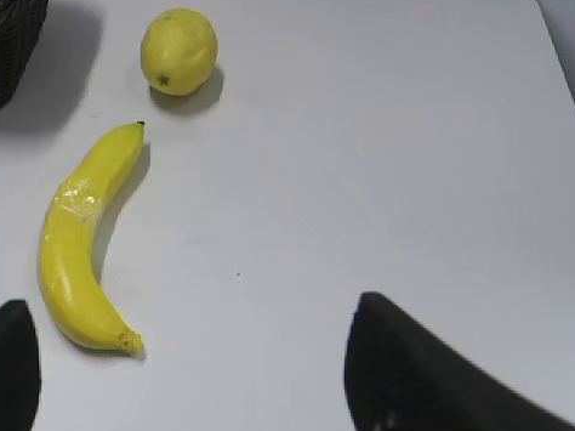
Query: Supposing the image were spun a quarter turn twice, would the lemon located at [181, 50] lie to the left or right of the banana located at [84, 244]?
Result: Left
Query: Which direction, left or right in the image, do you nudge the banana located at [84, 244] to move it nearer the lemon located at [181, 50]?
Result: Right
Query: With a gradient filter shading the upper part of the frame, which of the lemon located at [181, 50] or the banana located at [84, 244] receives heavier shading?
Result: The lemon
